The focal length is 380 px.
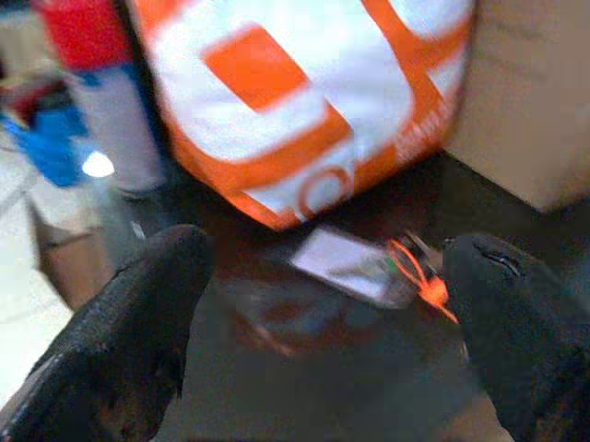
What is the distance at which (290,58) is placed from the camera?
273mm

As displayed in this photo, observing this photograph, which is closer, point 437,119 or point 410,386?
point 410,386

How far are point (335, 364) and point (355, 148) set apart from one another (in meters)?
0.183

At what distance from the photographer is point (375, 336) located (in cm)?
28.8

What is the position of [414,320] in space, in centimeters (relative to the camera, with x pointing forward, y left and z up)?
(29.3, -8.9, -7.8)

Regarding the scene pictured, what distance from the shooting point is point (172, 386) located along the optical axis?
76 millimetres

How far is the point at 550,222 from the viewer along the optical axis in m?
0.362

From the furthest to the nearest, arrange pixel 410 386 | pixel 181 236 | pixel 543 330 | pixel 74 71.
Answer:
pixel 74 71
pixel 410 386
pixel 181 236
pixel 543 330

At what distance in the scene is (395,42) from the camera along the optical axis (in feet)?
0.975

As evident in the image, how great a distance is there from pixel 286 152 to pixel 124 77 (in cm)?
17.4

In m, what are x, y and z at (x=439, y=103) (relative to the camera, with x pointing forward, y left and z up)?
(0.367, -0.137, 0.115)

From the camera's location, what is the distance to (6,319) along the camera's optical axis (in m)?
0.934

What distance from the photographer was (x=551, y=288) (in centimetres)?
6.9

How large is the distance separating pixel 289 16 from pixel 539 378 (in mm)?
262

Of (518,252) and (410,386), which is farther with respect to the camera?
(410,386)

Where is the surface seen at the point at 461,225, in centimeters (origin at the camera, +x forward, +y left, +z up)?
(36.4, -15.7, -0.4)

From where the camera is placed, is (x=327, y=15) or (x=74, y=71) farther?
(x=74, y=71)

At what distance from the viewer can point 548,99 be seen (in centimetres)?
32.4

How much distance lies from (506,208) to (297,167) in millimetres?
218

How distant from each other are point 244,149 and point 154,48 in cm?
10.2

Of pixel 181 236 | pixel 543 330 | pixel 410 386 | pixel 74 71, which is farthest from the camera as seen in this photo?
pixel 74 71

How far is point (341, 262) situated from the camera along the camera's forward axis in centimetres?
33.3
